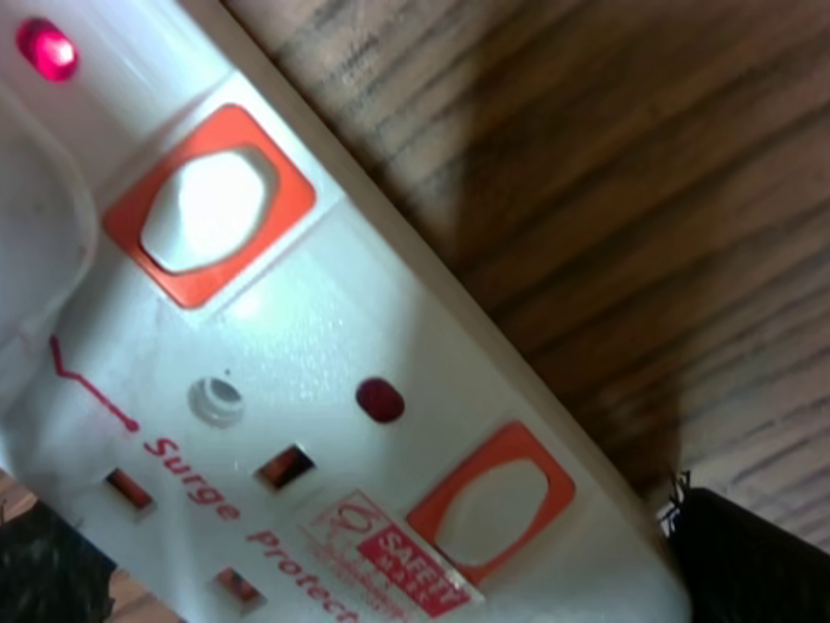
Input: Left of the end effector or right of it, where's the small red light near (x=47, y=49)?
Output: Left.
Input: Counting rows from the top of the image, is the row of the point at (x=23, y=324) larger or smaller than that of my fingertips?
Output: Smaller.
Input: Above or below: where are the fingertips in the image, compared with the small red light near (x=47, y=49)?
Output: Below.
